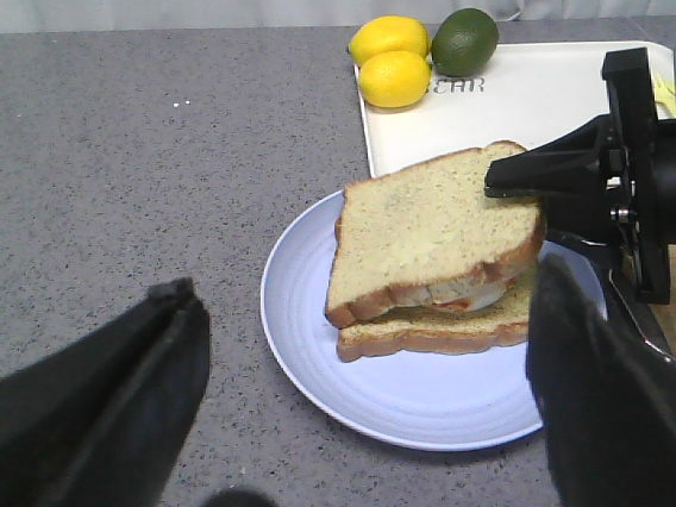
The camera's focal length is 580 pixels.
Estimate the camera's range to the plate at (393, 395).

approximately 35.3cm

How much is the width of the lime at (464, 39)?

approximately 6.5cm

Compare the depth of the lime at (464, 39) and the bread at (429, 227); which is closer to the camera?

the bread

